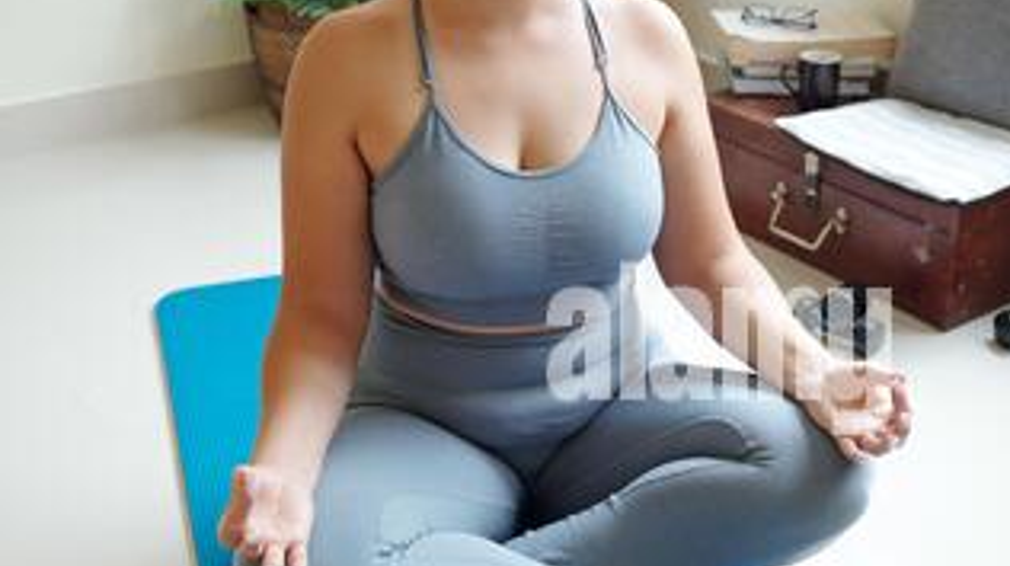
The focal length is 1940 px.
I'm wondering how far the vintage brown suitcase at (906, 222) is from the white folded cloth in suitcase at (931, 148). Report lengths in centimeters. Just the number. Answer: 12.6
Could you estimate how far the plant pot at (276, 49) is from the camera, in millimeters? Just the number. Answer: 3354
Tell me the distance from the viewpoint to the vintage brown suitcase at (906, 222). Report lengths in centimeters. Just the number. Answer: 281.0
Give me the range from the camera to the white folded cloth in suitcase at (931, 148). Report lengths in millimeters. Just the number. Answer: 2851
